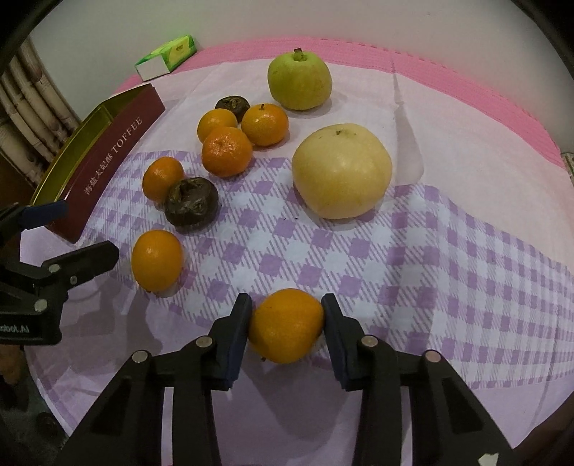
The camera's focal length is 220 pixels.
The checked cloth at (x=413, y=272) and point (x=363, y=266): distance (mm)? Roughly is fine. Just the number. 32
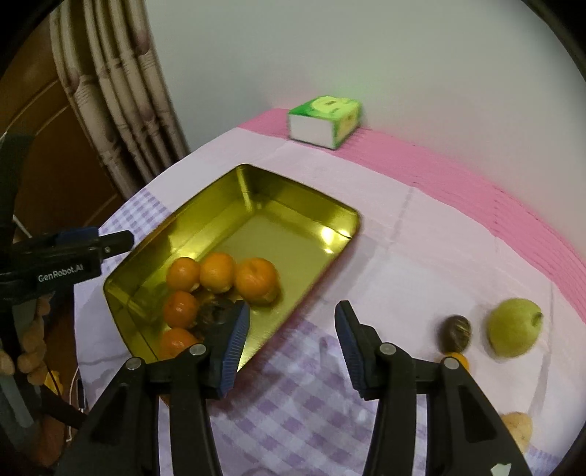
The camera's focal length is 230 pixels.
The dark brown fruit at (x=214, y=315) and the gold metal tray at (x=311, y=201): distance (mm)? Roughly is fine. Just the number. 153
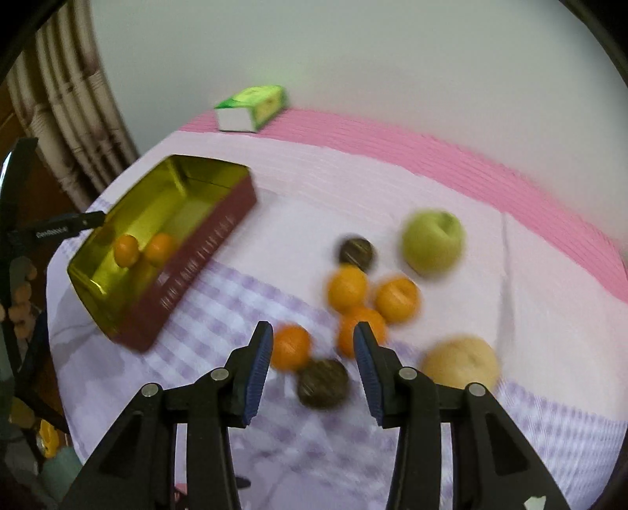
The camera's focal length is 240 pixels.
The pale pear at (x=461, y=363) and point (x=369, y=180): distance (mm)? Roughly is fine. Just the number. 251
